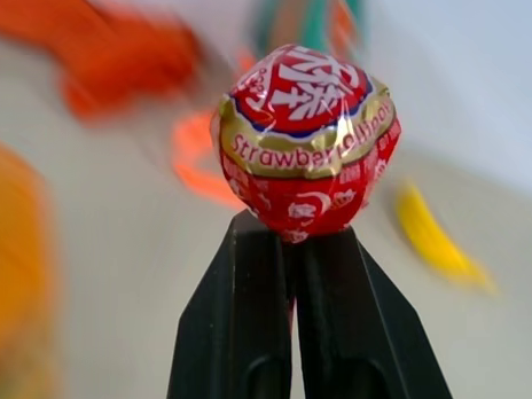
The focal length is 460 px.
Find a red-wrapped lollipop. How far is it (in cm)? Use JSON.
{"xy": [304, 145], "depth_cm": 6.5}
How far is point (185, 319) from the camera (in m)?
0.064
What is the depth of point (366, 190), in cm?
7.1
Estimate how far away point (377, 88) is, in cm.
7.3
